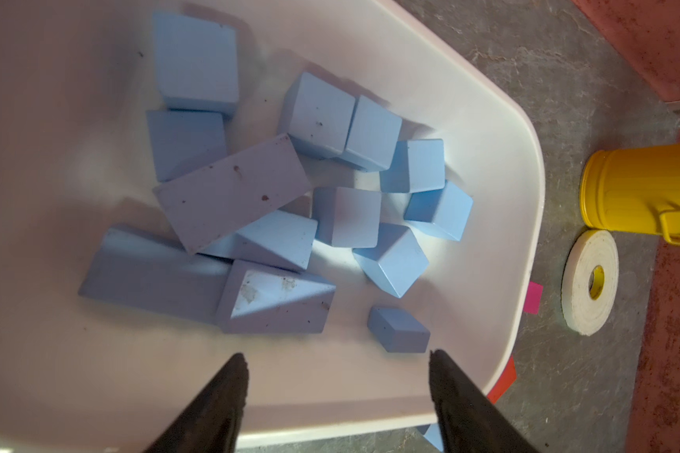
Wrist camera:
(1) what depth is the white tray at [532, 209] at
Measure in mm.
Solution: 165 millimeters.
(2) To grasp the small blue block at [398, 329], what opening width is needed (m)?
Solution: 0.027 meters.
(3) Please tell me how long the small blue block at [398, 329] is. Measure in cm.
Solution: 4.0 centimeters.
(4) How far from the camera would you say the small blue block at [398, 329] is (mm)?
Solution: 164 millimeters.
